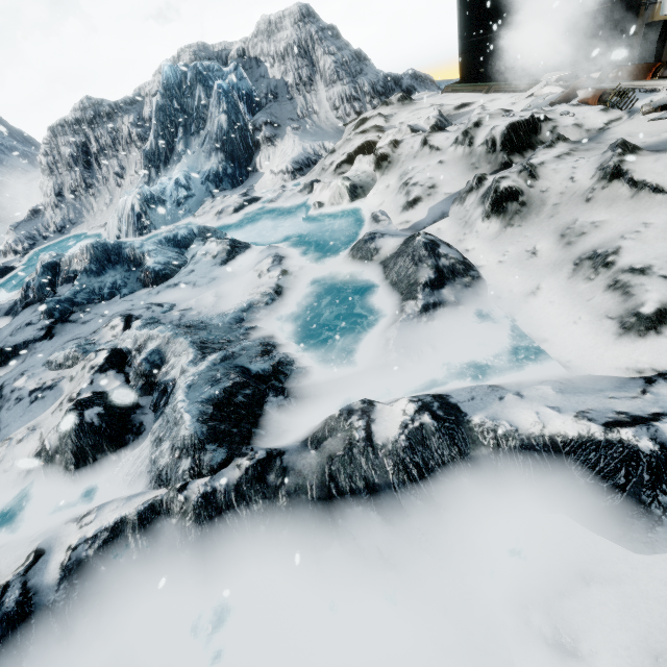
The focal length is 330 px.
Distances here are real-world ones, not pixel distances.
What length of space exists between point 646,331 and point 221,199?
13.1m

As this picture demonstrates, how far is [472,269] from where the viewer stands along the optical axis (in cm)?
493

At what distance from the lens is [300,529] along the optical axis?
9.52 ft

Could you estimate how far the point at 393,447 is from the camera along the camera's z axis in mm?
2922

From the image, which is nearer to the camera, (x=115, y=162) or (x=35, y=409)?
(x=35, y=409)

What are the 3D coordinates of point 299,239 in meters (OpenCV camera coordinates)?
(-0.86, -2.40, 8.49)

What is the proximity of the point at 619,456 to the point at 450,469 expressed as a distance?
1.19 meters

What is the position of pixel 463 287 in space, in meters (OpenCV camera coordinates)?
(1.84, -0.66, 4.74)

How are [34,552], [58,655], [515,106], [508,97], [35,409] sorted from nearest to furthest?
[58,655]
[34,552]
[35,409]
[515,106]
[508,97]

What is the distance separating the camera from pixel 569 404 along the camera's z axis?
293 cm

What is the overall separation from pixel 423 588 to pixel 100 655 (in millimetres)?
2681

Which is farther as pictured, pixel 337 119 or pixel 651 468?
pixel 337 119

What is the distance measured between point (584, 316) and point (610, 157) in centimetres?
247

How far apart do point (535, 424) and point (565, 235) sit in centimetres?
291

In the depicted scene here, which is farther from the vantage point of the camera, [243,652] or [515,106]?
[515,106]

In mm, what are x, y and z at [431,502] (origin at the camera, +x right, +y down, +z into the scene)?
(823, 1415, 2787)

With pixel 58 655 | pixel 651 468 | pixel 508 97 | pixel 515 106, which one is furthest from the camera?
pixel 508 97

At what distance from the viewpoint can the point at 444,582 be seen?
8.11 ft

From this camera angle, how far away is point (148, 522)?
10.6 ft

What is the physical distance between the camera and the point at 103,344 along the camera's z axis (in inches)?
233

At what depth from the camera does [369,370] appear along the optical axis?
4191mm

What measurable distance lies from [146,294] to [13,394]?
3057 millimetres

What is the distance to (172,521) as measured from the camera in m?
3.20
